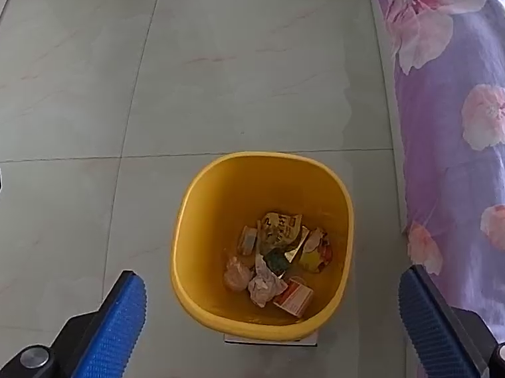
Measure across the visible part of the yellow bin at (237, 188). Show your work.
Real size ≈ 23.0 cm
Edge pixels: (246, 337), (279, 153)
Apparent size = √((279 - 246)² + (337 - 153)²) = 187 px
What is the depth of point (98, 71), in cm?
110.6
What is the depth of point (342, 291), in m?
0.44
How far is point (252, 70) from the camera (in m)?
1.04
